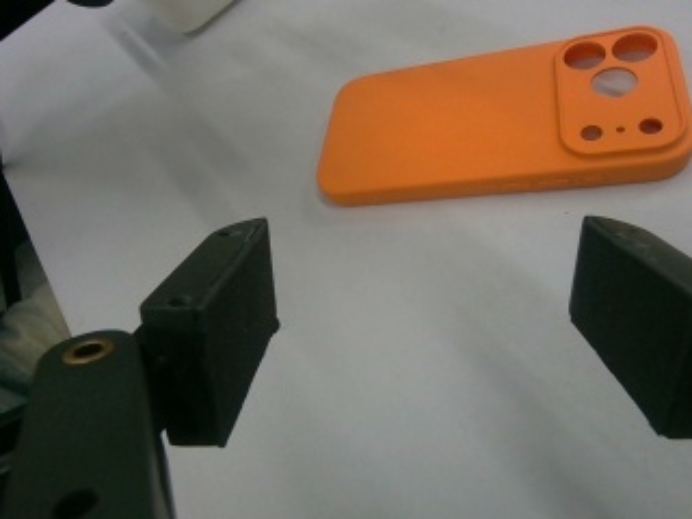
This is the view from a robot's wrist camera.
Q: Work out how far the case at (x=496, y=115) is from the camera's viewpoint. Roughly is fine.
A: ~8 inches.
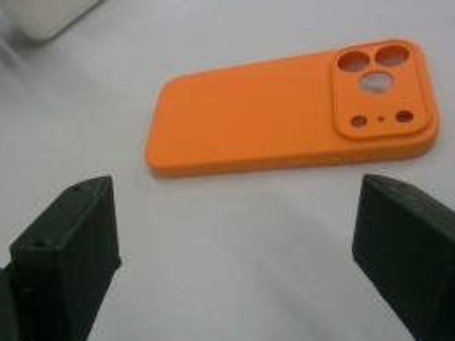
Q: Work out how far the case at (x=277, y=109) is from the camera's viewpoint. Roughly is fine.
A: ~8 inches.
